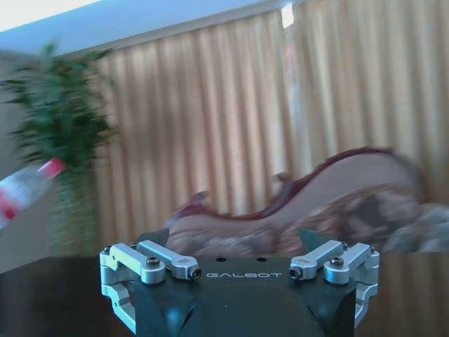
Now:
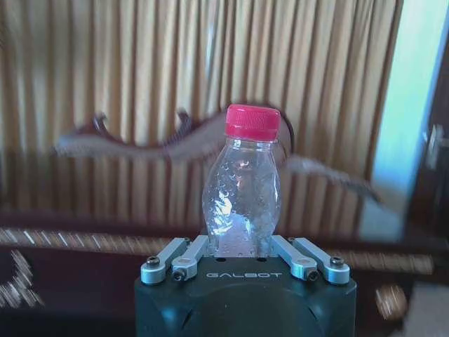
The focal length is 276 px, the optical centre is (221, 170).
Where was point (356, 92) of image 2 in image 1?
out of view
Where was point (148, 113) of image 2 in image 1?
[244, 181]
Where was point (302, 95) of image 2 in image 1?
[416, 129]
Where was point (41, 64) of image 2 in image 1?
[148, 156]
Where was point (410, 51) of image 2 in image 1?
out of view
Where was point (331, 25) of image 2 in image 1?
[434, 44]
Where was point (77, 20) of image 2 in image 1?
[173, 112]
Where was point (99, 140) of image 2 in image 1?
[202, 218]
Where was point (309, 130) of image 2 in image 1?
[438, 167]
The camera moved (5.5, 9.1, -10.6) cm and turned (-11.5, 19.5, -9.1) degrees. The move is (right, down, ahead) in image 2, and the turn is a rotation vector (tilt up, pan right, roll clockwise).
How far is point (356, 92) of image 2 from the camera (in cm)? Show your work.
In image 1: out of view, so can't triangulate
Depth ≈ 250.8 cm
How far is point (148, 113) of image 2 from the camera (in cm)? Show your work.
In image 1: (244, 181)
Lens distortion: small
With the camera's turn undone = (244, 181) rotated by (11.5, -19.5, 9.1) degrees = (151, 120)
Parallax in y = 120 − 113 = 7 px, too small to triangulate
Depth ≈ 239.5 cm
